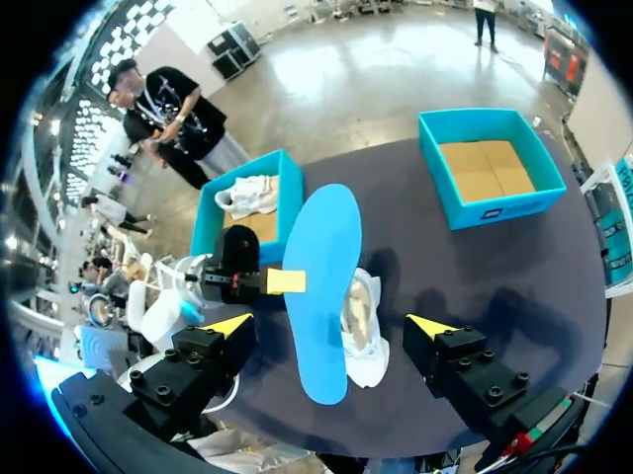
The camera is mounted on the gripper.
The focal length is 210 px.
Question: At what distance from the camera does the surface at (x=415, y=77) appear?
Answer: From the lens, the surface at (x=415, y=77) is about 173.0cm away.

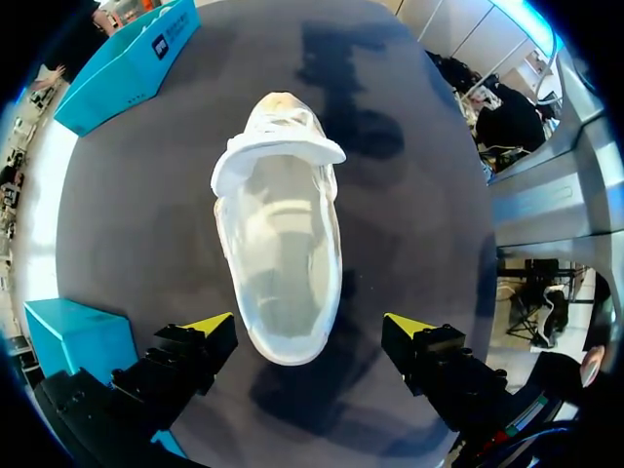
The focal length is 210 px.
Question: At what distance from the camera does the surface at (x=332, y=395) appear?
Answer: From the lens, the surface at (x=332, y=395) is about 22.6cm away.

